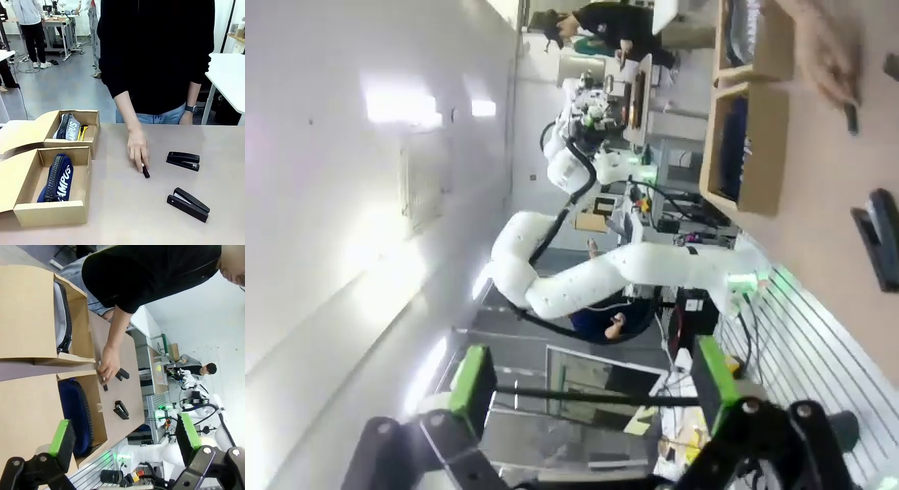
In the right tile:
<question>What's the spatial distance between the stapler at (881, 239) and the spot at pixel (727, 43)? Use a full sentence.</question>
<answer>The distance of the stapler at (881, 239) from the spot at pixel (727, 43) is about 55.7 cm.</answer>
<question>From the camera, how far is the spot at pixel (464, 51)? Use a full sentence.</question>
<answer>The scene depth at the spot at pixel (464, 51) is 326.9 cm.</answer>
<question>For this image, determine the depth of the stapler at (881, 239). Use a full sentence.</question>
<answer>Judging by eye, the stapler at (881, 239) is 31.3 cm from the camera.</answer>
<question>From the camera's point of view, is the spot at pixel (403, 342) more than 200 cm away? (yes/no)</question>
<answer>Yes</answer>
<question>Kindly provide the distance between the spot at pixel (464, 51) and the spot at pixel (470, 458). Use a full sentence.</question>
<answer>Measured point to point, the spot at pixel (464, 51) and the spot at pixel (470, 458) are 396.4 cm apart.</answer>
